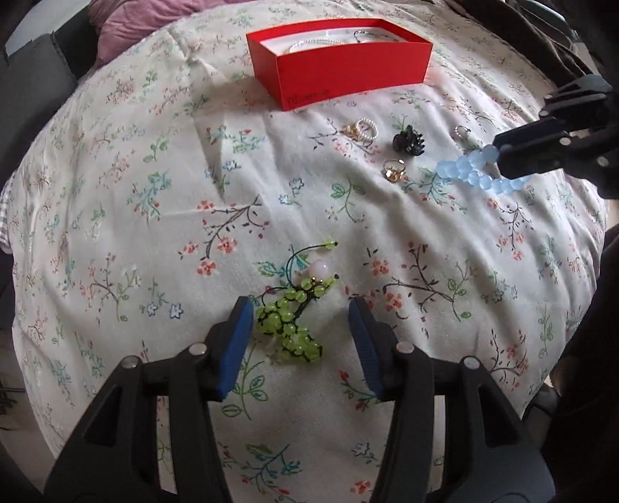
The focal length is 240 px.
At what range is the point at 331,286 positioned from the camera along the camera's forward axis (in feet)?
0.42

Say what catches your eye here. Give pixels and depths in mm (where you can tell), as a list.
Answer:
- flowered bedspread (116,217): 155 mm
- green bead bracelet (294,313)

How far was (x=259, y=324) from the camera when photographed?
0.382 feet

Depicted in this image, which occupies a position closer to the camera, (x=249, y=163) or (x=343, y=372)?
(x=343, y=372)

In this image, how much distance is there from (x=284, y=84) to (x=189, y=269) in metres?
0.16

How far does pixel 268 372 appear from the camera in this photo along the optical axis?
10.7 centimetres

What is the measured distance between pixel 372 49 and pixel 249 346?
0.25 m

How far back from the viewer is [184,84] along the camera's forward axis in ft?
0.70

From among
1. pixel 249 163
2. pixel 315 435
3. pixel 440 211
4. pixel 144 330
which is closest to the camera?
pixel 315 435

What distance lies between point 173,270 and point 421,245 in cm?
15.1

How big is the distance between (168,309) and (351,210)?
0.13 metres

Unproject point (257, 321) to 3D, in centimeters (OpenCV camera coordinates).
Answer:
(-2.1, 4.0, 11.7)

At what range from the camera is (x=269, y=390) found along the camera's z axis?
0.337 ft

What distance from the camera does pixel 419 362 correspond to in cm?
6.6

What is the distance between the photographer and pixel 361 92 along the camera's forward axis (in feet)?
0.64

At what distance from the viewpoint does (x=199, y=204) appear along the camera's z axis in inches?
5.88

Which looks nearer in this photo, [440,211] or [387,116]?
[440,211]

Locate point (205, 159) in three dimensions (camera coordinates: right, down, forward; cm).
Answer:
(-7.1, -6.3, 16.2)
